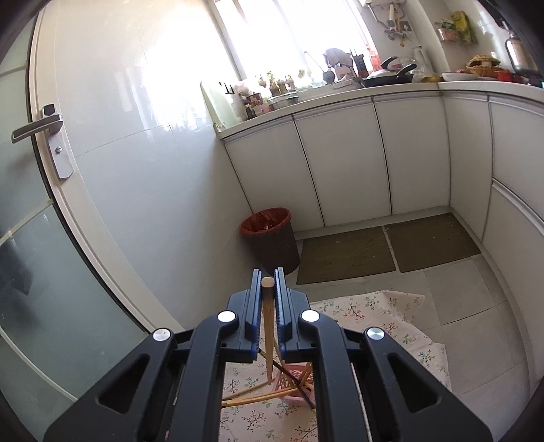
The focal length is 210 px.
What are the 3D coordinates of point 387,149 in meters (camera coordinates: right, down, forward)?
(0.590, -0.372, 0.867)

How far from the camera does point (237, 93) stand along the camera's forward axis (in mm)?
1319

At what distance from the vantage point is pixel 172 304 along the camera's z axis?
2.005 feet

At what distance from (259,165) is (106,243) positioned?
0.885 m

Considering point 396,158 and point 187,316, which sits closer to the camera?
point 187,316

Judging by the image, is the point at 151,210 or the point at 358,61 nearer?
the point at 151,210

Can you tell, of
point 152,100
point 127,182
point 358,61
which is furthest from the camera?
point 358,61

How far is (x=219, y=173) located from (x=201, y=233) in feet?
1.140

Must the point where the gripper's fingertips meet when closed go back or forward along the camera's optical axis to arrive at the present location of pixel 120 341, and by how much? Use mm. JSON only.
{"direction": "forward", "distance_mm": 194}

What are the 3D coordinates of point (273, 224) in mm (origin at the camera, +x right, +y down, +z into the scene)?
(26, 1, 1171)

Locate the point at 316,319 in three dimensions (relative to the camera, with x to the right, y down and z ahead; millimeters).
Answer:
(19, 37, 75)

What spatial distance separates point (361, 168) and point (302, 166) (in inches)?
12.08

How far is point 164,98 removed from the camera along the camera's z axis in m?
0.677

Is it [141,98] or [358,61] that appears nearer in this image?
[141,98]

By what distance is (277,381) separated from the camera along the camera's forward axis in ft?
0.998

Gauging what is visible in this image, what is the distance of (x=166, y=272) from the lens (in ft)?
2.037

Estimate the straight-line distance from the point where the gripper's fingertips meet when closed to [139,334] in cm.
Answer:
45.5

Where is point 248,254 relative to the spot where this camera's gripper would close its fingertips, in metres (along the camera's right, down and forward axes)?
(-0.110, 0.125, 1.018)

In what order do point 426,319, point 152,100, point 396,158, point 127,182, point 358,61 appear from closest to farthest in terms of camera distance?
point 127,182
point 426,319
point 152,100
point 396,158
point 358,61

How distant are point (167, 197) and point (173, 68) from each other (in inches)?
25.78

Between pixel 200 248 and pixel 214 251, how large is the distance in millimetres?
89

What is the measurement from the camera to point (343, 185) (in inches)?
40.81

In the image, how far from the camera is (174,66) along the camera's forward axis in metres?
0.724

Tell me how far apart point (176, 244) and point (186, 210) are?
14.4 cm

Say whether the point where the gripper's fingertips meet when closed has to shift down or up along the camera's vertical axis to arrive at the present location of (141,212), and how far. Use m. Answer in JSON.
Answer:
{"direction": "up", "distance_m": 0.075}

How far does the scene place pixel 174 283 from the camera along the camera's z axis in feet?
2.105

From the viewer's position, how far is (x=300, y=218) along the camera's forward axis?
1214mm
